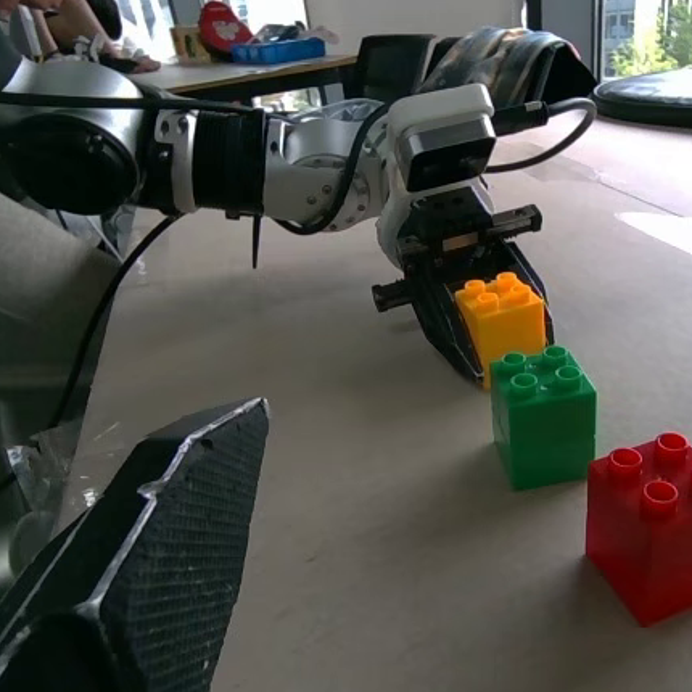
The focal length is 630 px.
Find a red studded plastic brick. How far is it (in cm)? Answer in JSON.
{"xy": [659, 538], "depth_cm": 16.2}
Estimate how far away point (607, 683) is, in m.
0.161
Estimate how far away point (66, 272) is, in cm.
57.8
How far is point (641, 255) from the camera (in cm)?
39.2
